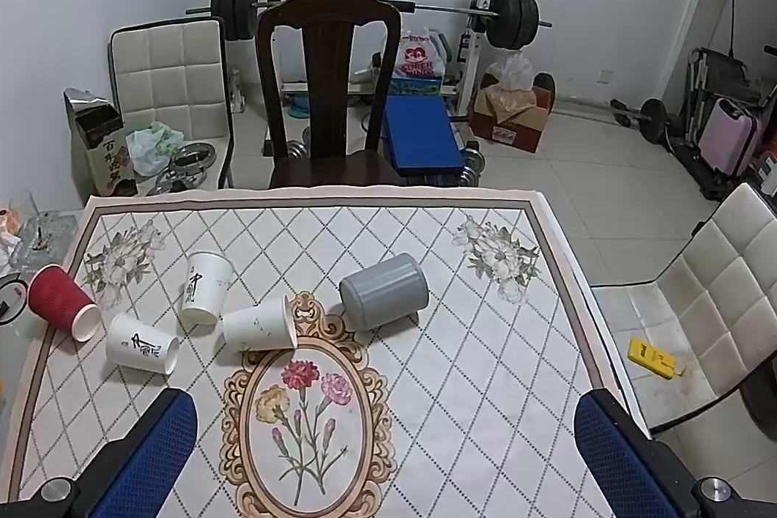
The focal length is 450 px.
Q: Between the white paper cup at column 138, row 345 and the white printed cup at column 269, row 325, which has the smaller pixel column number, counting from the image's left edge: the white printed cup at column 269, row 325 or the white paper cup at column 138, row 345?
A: the white paper cup
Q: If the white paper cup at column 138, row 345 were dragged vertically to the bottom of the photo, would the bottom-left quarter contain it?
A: yes
